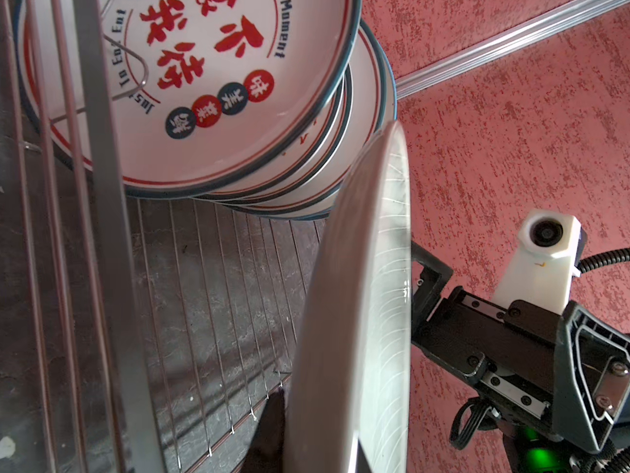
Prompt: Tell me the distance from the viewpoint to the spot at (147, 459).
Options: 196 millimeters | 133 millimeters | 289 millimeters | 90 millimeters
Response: 90 millimeters

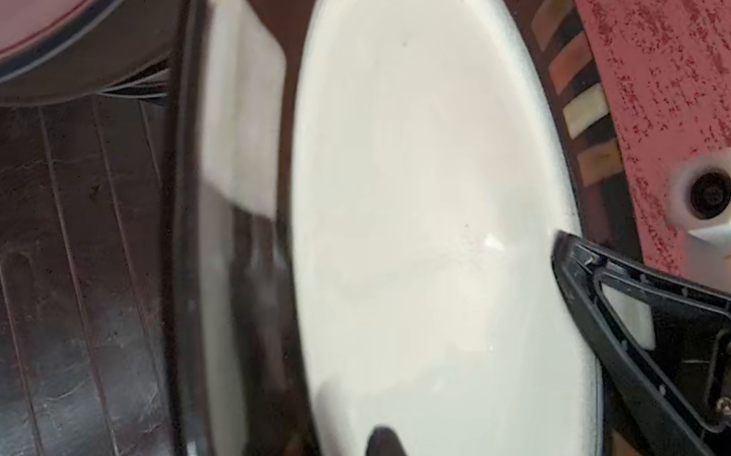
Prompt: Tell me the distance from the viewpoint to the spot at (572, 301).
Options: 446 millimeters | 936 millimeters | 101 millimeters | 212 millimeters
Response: 212 millimeters

